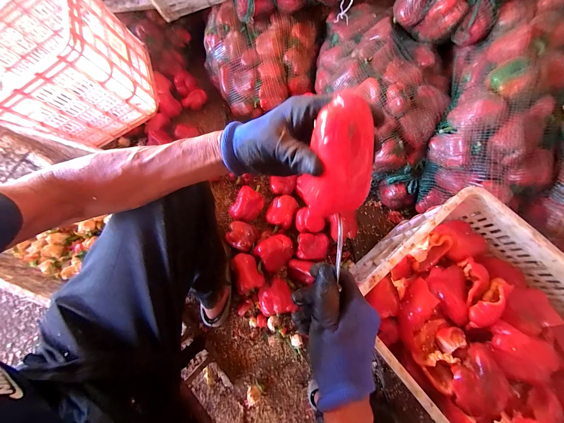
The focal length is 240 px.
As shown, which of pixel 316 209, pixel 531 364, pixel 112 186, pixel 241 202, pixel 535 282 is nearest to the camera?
pixel 316 209

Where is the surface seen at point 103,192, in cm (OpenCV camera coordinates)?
(-22.6, -2.4, 30.3)

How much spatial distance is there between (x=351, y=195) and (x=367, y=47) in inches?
28.93

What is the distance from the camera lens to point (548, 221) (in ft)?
1.95

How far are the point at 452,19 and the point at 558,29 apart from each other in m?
0.25

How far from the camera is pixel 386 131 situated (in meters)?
0.66

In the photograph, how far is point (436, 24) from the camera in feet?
2.27

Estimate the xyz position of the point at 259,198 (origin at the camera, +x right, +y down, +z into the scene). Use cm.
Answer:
(-7.7, -4.4, 80.7)

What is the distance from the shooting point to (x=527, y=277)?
507 millimetres

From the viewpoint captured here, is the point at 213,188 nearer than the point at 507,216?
No

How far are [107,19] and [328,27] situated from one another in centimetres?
74.6

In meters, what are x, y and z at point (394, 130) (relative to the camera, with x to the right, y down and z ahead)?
(0.314, -0.226, 0.674)

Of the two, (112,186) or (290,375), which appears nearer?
(112,186)

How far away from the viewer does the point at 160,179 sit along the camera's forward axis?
1.021 feet

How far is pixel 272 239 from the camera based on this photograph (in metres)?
0.76

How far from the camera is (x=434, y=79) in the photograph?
687 mm

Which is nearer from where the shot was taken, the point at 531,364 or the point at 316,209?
the point at 316,209

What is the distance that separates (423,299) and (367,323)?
0.856ft

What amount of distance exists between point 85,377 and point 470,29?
1.15 meters

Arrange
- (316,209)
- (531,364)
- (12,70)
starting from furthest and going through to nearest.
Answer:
(12,70) > (531,364) > (316,209)

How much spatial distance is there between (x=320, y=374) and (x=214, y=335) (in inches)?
23.06

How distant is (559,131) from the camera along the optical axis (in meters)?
0.59

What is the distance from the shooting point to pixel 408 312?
1.494 feet
